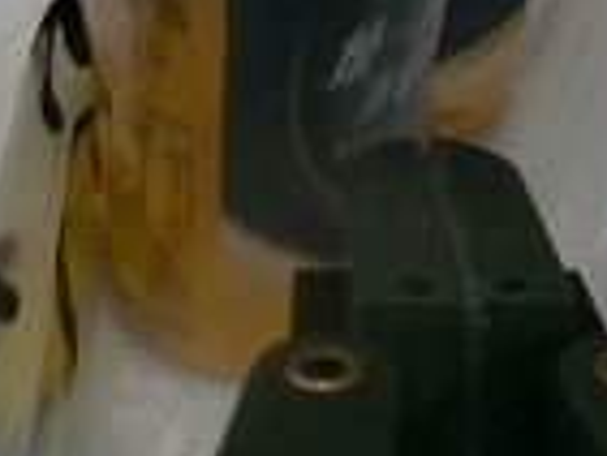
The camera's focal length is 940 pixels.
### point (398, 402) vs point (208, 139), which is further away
point (208, 139)

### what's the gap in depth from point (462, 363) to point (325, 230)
around 0.052 m

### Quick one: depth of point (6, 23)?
around 0.229 m

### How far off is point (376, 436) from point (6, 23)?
around 0.193 m

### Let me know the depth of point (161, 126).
around 0.129 m

